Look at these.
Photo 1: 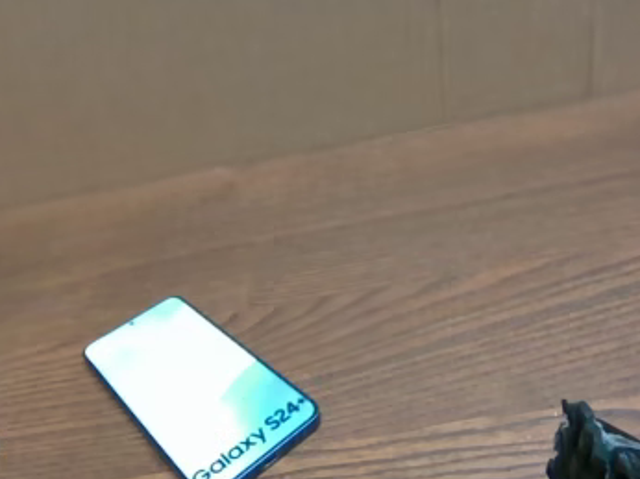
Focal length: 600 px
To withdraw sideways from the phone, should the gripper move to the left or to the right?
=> Right.
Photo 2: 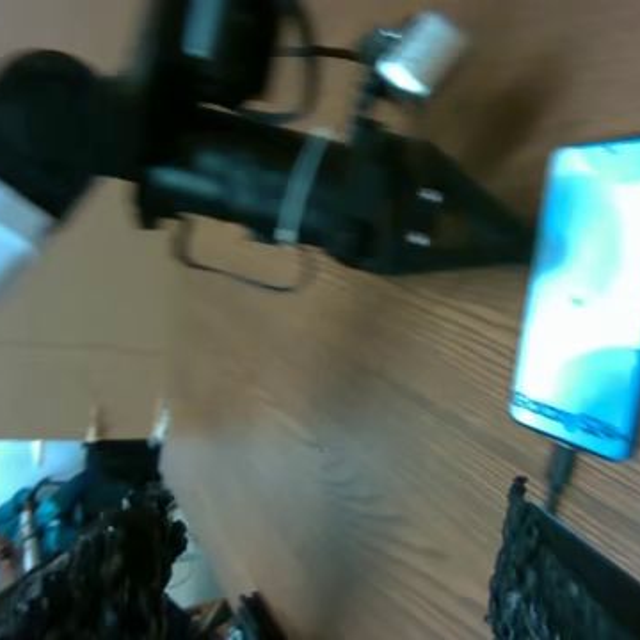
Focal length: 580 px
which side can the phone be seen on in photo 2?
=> Right.
